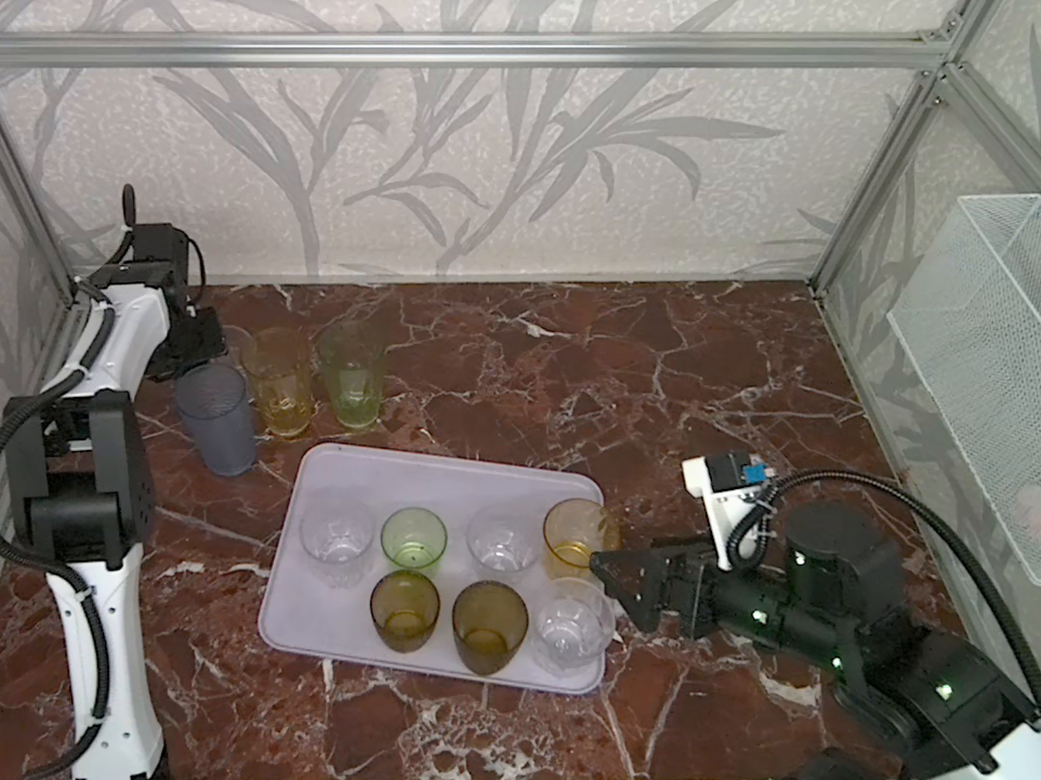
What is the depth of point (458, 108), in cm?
106.0
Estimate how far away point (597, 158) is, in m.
1.124
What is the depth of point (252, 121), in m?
1.072
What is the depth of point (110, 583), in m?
0.623
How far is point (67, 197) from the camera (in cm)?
115.1
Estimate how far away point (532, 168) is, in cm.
113.5
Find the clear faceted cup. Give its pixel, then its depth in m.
(338, 538), 0.952 m
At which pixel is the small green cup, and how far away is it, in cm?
(411, 537), 93.0 cm
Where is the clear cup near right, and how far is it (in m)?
(502, 544), 0.955 m
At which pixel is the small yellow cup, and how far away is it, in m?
(568, 540), 0.929 m
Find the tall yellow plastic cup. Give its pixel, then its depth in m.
(287, 385), 1.003 m
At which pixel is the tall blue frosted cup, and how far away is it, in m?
(220, 412), 0.915 m
